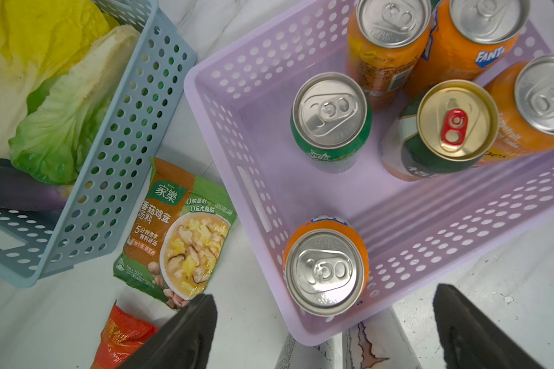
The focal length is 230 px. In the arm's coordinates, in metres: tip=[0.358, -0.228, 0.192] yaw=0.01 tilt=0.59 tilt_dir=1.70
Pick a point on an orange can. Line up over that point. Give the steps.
Orange can: at (326, 270)
Spot straight below the gripper: (318, 261)
Error right in the picture ~ 0.005 m
Error up in the picture ~ -0.006 m
Picture right, in the arm's axes = (cos(yaw), sin(yaw)) = (cos(0.01), sin(0.01)) = (1.000, 0.010)
Picture up, in the arm's axes = (-sin(yaw), cos(yaw)) = (-0.010, 1.000)
Move = error right * picture right + error up * picture up = 0.005 * (1.000, 0.010) + (-0.006) * (-0.010, 1.000) = (0.005, -0.006) m
Target = tip + move = (0.358, -0.228) + (0.005, -0.006) = (0.363, -0.234) m
Length of the move = sqrt(0.005**2 + (-0.006)**2) = 0.008 m
Already lined up (within 0.02 m)? 0.008 < 0.02, so yes
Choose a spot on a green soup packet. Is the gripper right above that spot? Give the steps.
Green soup packet: at (177, 230)
Spot straight below the gripper: (318, 261)
Error right in the picture ~ -0.176 m
Error up in the picture ~ 0.005 m
Picture right, in the arm's axes = (cos(yaw), sin(yaw)) = (cos(0.01), sin(0.01)) = (1.000, 0.010)
Picture up, in the arm's axes = (-sin(yaw), cos(yaw)) = (-0.010, 1.000)
Move = error right * picture right + error up * picture up = -0.176 * (1.000, 0.010) + 0.005 * (-0.010, 1.000) = (-0.176, 0.003) m
Target = tip + move = (0.358, -0.228) + (-0.176, 0.003) = (0.182, -0.225) m
Length of the move = sqrt((-0.176)**2 + 0.003**2) = 0.176 m
Lined up (within 0.02 m)? 0.176 >= 0.02, so no
